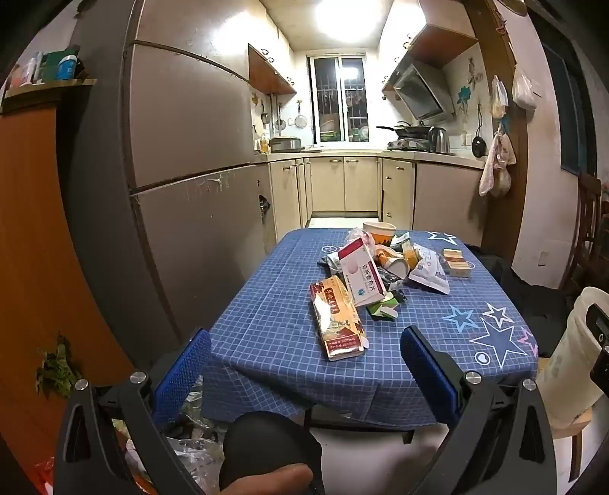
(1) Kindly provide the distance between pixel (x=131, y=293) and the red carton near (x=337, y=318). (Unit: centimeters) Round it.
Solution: The estimated distance from the red carton near (x=337, y=318) to pixel (x=131, y=293) is 49 centimeters.
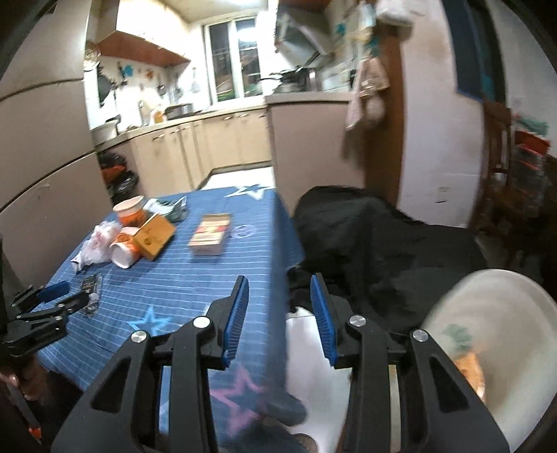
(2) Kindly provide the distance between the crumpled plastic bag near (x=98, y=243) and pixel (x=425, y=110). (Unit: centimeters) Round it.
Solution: The estimated distance from pixel (x=425, y=110) to the crumpled plastic bag near (x=98, y=243) is 119 centimeters.
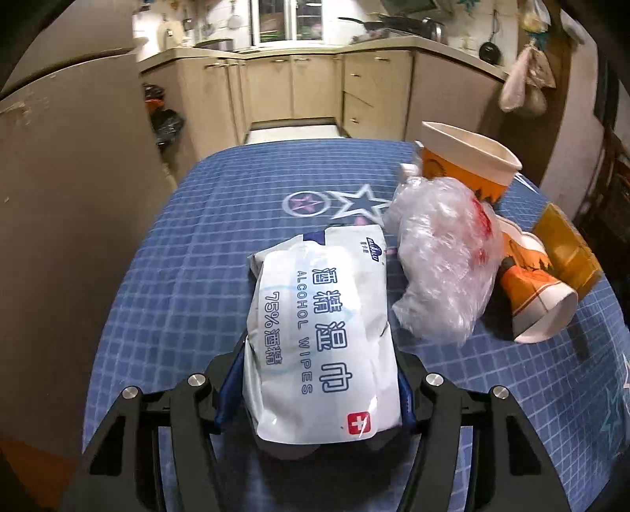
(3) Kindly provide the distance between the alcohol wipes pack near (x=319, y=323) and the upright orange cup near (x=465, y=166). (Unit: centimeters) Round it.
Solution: The estimated distance from the upright orange cup near (x=465, y=166) to the alcohol wipes pack near (x=319, y=323) is 13 centimeters.
